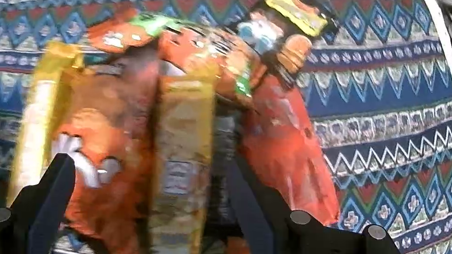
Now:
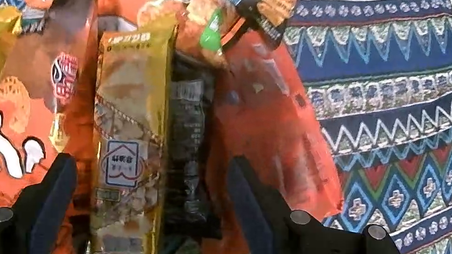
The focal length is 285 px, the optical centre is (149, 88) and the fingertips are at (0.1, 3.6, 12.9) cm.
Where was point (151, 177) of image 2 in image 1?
[199, 188]
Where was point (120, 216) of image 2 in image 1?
[174, 216]
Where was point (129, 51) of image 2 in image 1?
[184, 94]
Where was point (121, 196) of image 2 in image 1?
[175, 202]
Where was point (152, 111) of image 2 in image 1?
[201, 140]
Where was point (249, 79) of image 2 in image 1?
[269, 115]
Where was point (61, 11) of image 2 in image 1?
[132, 59]
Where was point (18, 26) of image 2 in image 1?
[80, 62]
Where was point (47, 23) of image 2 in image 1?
[122, 68]
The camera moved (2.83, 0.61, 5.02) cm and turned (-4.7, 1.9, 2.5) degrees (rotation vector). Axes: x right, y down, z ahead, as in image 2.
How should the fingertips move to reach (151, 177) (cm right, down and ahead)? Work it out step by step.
Match in image 1: (199, 188)
Lens distortion: too large to triangulate
Depth ≈ 13.4 cm
Right of the camera = (x - centre x) * depth / focal length = (151 - 149) * 13.4 / 285 = 0.1 cm
Down from the camera = (y - centre y) * depth / focal length = (177 - 88) * 13.4 / 285 = 4.2 cm
Offset = (right, down, depth) - fingertips = (0.1, 4.2, 13.4) - (0.1, 3.6, 12.9) = (0.0, 0.6, 0.5) cm
Would closing now pinch that exact spot? yes
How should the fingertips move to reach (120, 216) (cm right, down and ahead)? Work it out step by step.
Match in image 1: (174, 216)
Lens distortion: too large to triangulate
Depth ≈ 13.3 cm
Right of the camera ≈ -1.5 cm
Down from the camera ≈ 6.4 cm
Offset = (right, down, depth) - fingertips = (-1.5, 6.4, 13.3) - (0.1, 3.6, 12.9) = (-1.6, 2.8, 0.4) cm
Would closing now pinch that exact spot? no
